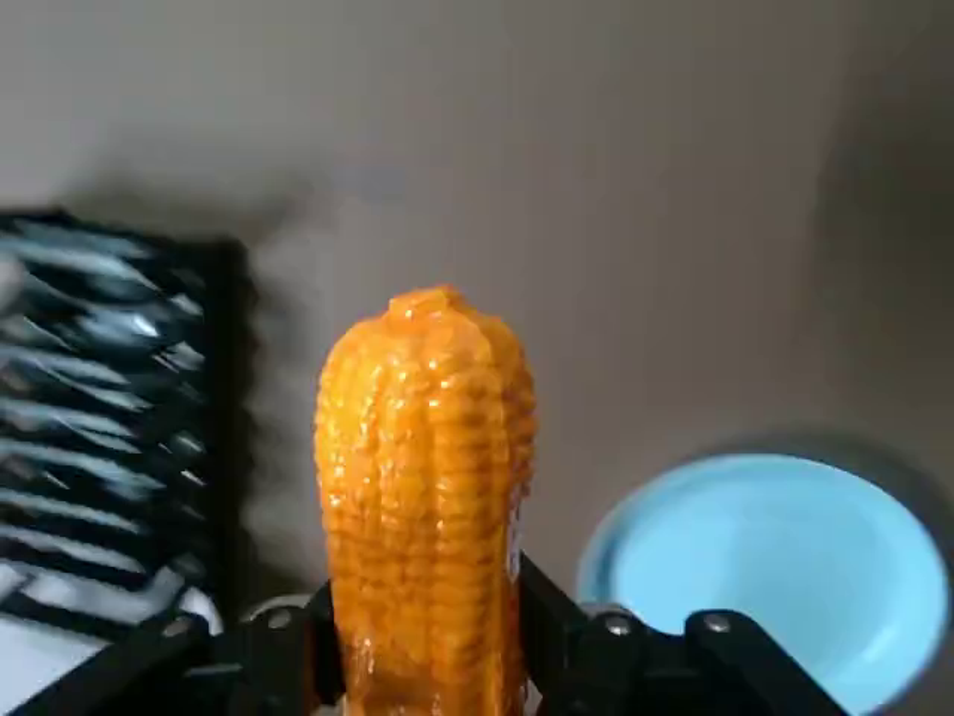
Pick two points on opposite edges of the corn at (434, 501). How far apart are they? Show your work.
Physical span ≈ 3.7 cm
Edge pixels: (322, 501), (519, 501)
Apparent span = 519 − 322 = 197 px
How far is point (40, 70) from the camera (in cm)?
30.7
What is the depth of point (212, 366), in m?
0.32
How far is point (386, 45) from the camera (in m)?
0.28
